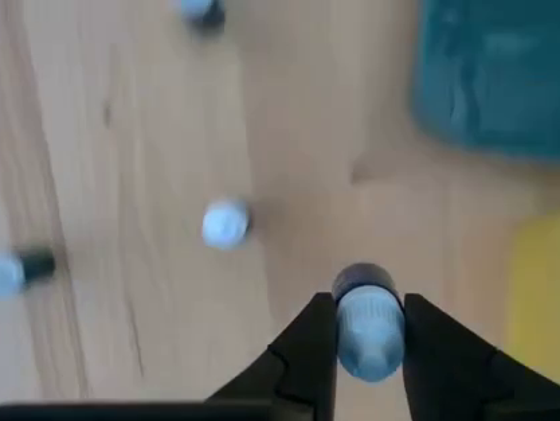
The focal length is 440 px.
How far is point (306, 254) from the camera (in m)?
0.217
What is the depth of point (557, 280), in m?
0.214
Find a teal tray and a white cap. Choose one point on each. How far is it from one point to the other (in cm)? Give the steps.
Teal tray: at (521, 59), depth ~ 21.1 cm
White cap: at (226, 217), depth ~ 17.3 cm
Gap in the image plane ~ 15.6 cm
Depth gap = 21.1 - 17.3 = 3.8 cm
Straight-line distance = sqrt(gap in the image plane**2 + depth gap**2) = sqrt(15.6**2 + 3.8**2) = 16.1 cm
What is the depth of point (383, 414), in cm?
22.9
